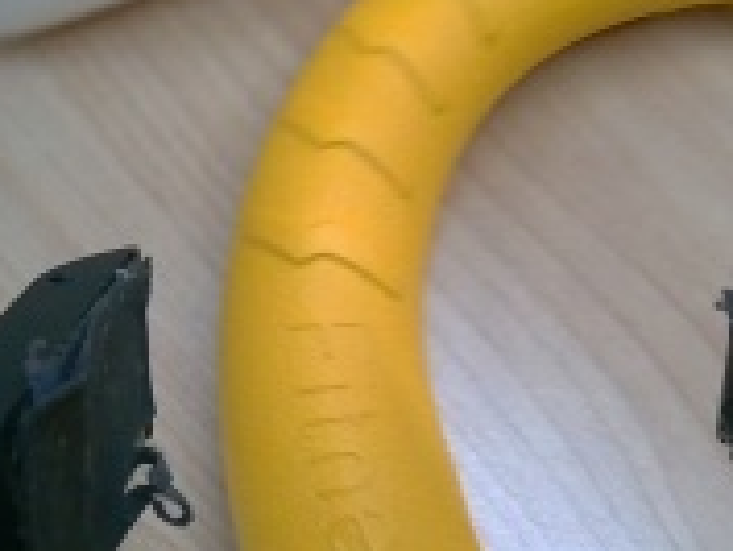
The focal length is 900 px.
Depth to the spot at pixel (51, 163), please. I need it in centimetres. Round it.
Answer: ~22 centimetres.
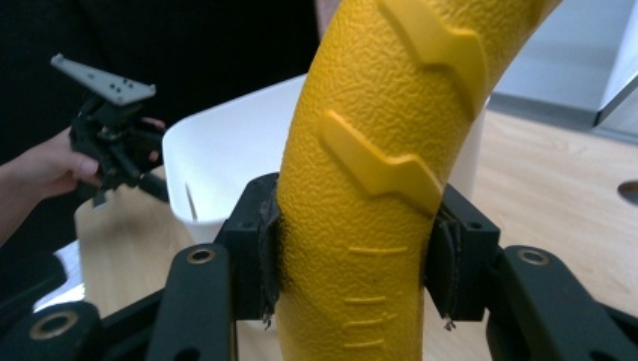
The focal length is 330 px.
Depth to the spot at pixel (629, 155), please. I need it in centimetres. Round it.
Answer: ~38 centimetres.
